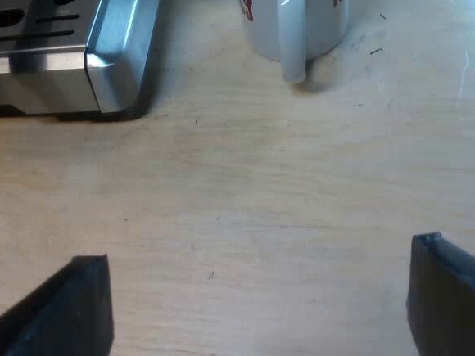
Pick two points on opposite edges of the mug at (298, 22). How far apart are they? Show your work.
True size ≈ 7.7 cm
Opposite edges: (243, 22), (348, 22)
Size in pixels = 348 − 243 = 105 px
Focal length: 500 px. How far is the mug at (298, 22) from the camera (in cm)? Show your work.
Depth = focal length × true size ÷ size in pixels = 500 × 7.7 ÷ 105 = 36.7 cm
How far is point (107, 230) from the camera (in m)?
0.321
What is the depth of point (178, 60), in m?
0.394
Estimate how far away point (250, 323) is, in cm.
27.5
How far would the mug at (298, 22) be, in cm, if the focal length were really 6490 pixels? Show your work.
Depth = focal length × true size ÷ size in pixels = 6490 × 7.7 ÷ 105 = 475.9 cm
